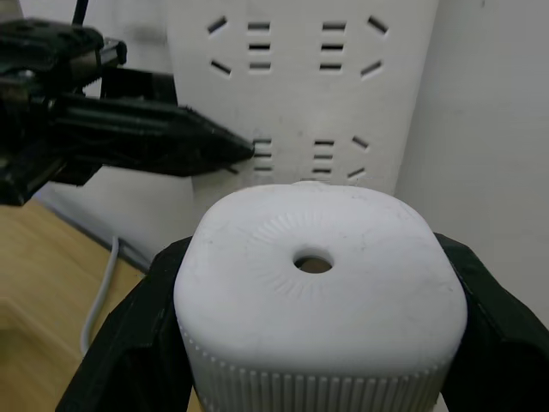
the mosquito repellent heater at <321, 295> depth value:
62 mm
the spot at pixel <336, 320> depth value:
58 mm
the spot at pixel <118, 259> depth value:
423 mm
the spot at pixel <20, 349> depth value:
328 mm
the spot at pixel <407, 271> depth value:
66 mm
